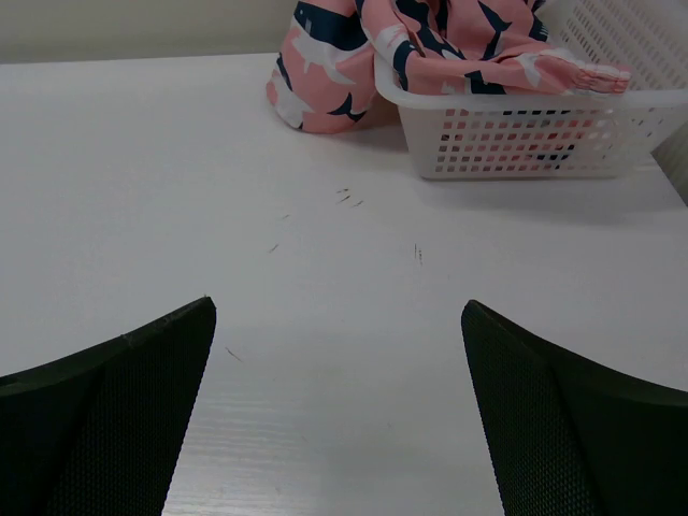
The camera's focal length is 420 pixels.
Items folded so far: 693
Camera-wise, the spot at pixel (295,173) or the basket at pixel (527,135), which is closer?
The basket at pixel (527,135)

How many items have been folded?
693 items

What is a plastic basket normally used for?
Holding and carrying things

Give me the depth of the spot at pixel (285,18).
0.578 meters

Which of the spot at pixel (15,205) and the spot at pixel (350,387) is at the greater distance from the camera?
The spot at pixel (15,205)

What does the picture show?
Two dark gripper fingers over a scuffed white surface, with pink shark-patterned fabric hanging out of a white plastic basket at the back.

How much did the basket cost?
I can't tell the basket's price from the photo.

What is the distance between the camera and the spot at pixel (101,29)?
0.592 meters

